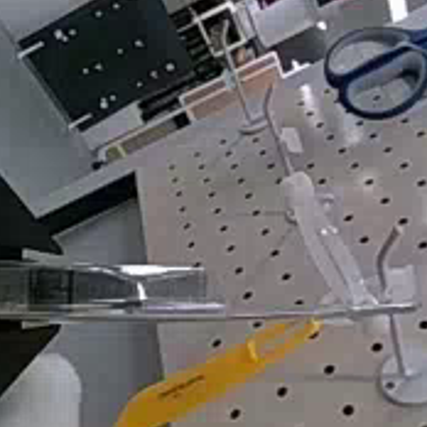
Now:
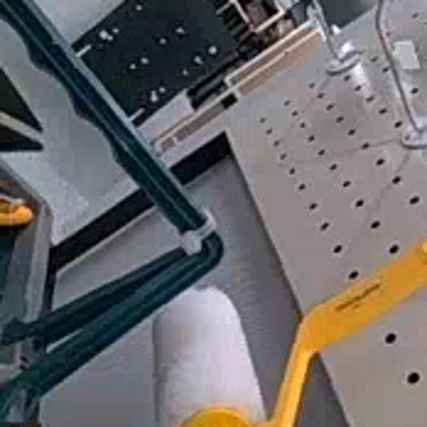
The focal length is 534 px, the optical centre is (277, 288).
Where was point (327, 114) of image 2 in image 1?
[230, 173]
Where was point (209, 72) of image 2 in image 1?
[164, 88]
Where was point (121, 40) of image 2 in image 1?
[76, 43]
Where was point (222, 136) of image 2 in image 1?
[131, 176]
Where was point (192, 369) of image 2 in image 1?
out of view
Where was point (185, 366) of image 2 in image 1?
out of view
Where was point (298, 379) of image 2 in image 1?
out of view
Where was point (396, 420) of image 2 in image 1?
out of view
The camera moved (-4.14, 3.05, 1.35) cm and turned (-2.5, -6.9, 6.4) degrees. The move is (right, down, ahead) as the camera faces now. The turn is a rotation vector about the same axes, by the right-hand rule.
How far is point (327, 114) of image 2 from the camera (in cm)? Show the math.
In image 1: (230, 173)
Lens distortion: small
With the camera's turn undone = (230, 173) rotated by (2.5, 6.9, -6.4) degrees = (280, 151)
Disparity in x = 280 - 327 = -47 px
Pixels from centre = 280 - 277 = 3 px
Depth = (focal length × move right - pixels from centre × move ahead) / disparity = (534 × (-4.14) - 3 × 1.35) / (-47) = (-2210.76 - 4.05) / (-47) = -2214.81 / (-47) = 47.1 cm
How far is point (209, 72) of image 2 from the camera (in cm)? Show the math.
In image 1: (164, 88)
Lens distortion: small
With the camera's turn undone = (164, 88) rotated by (2.5, 6.9, -6.4) degrees = (206, 76)
Disparity in y = 76 - 72 = 4 px, too small to triangulate
Depth ≈ 490.1 cm
